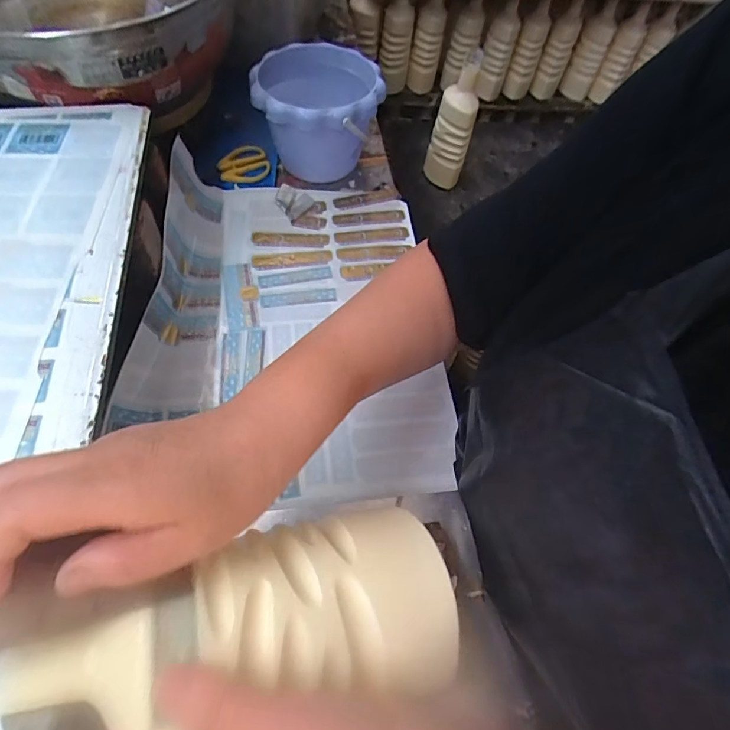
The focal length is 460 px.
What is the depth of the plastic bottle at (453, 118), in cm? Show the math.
Endpoints: (477, 47), (438, 188)
True size ≈ 30.4 cm
Size in pixels = sqrt((477 - 438)^2 + (188 - 47)^2) = 146 px
Distance from the camera = focal length * true size / size in pixels = 460 * 30.4 / 146 = 95.8 cm
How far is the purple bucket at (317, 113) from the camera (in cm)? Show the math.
Endpoints: (319, 42), (319, 184)
True size ≈ 18.3 cm
Size in pixels = 184 - 42 = 142 px
Distance from the camera = focal length * true size / size in pixels = 460 * 18.3 / 142 = 59.3 cm
